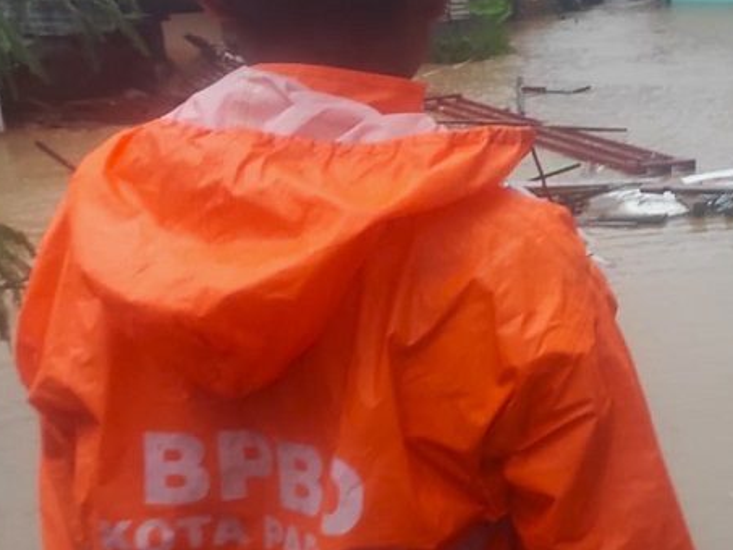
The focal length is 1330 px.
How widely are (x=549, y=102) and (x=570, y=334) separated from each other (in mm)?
13080

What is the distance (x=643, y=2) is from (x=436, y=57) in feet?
23.3

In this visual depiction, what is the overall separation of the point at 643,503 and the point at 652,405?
13.6 ft

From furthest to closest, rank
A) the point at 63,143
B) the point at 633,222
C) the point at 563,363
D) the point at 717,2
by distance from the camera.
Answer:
the point at 717,2
the point at 63,143
the point at 633,222
the point at 563,363

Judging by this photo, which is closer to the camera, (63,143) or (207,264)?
(207,264)

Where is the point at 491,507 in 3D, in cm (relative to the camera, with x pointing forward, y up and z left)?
(106, -19, -10)

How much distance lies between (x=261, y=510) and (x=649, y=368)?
4.64 meters

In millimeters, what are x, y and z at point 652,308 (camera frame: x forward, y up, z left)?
(6484, -164, -1419)

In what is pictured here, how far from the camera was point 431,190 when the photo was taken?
3.28 feet

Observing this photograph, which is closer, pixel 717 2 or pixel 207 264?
pixel 207 264

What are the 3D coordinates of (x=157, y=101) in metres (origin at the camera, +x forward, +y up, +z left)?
(15.34, 1.95, 2.32)

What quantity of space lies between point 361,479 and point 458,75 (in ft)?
52.6

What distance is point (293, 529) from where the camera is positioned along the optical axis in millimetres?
1125

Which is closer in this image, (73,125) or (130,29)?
(130,29)

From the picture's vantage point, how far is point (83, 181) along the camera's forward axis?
1.17m

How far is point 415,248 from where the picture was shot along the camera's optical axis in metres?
1.03

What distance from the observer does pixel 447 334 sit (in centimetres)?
101

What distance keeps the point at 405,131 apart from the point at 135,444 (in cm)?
35

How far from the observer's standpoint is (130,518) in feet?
3.81

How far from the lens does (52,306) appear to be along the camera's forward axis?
1.27m

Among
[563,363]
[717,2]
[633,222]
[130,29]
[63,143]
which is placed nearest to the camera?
[563,363]

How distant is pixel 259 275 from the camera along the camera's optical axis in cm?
99

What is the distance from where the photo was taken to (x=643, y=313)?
641 cm
